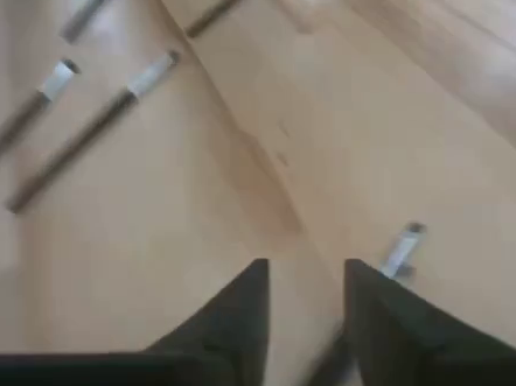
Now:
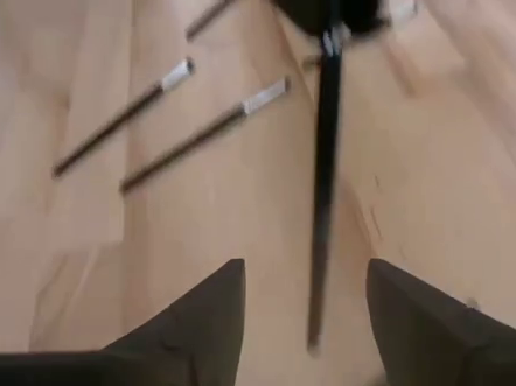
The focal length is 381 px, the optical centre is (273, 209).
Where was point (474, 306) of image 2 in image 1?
[405, 224]
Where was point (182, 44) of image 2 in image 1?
[63, 47]
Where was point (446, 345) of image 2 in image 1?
on the gripper
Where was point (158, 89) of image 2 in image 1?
[39, 98]
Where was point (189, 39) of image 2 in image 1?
[71, 40]
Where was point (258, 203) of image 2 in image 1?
[159, 183]
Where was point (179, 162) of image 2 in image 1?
[71, 165]
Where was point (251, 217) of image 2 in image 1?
[154, 199]
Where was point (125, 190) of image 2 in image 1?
[17, 209]
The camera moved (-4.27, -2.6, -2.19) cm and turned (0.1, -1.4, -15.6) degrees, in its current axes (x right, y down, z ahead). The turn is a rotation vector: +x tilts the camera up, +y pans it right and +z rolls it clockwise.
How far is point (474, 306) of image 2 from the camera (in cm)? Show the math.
In image 1: (405, 224)
Lens distortion: small
Corrected for the turn = (405, 224) rotated by (-0.1, 1.4, 15.6) degrees = (406, 261)
Parallax in x = 406 - 474 = -68 px
Pixels from centre = 406 - 273 = 133 px
Depth = (focal length * move right - pixels from centre * move ahead) / parallax = (381 * (-4.27) - 133 * (-2.19)) / (-68) = (-1626.87 - (-291.27)) / (-68) = -1335.6 / (-68) = 19.6 cm
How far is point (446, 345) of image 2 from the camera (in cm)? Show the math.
In image 1: it moves with the camera, so can't triangulate
Depth ~ 6.7 cm
